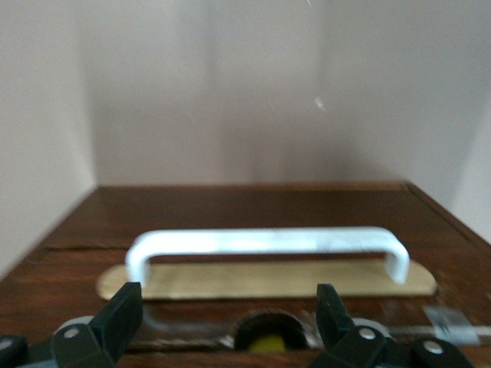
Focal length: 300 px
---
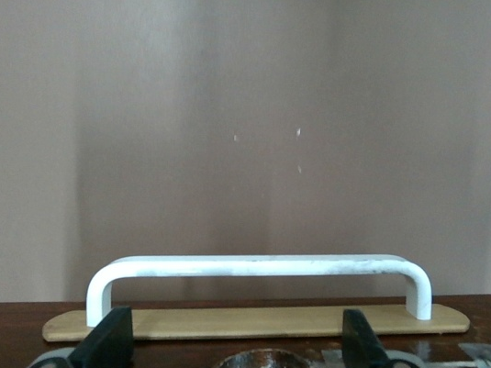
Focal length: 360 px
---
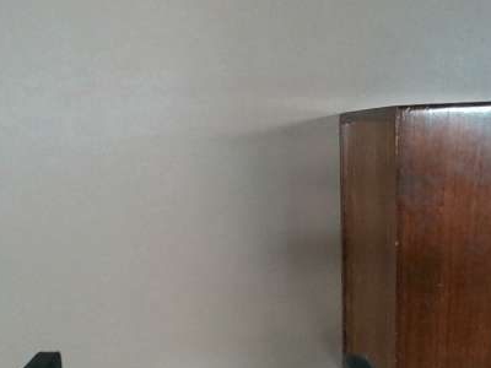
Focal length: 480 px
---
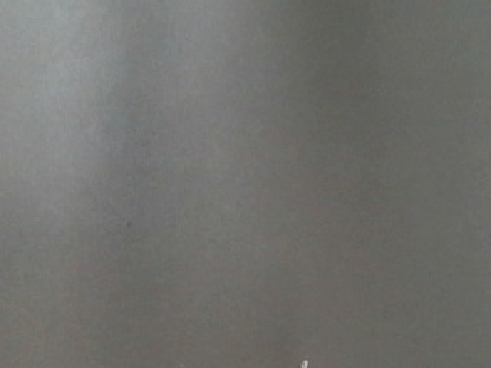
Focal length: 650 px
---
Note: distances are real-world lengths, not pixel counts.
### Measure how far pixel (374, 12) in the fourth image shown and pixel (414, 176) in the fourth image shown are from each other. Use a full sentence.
The 3D distance between pixel (374, 12) in the fourth image shown and pixel (414, 176) in the fourth image shown comes to 8.4 centimeters.

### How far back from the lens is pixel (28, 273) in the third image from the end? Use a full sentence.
From the lens, pixel (28, 273) in the third image from the end is about 31.7 centimeters away.

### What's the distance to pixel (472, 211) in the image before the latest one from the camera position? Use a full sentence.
Relative to the camera, pixel (472, 211) in the image before the latest one sits at a depth of 39.9 centimeters.

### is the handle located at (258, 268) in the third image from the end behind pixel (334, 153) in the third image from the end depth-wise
no

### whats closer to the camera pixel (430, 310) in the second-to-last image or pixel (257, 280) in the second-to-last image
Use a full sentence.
Of pixel (257, 280) in the second-to-last image and pixel (430, 310) in the second-to-last image, the one nearer the lens is pixel (430, 310) in the second-to-last image.

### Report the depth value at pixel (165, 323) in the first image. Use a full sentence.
From where the picture was taken, pixel (165, 323) in the first image is about 15.7 centimeters away.

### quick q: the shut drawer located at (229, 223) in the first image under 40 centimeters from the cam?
yes

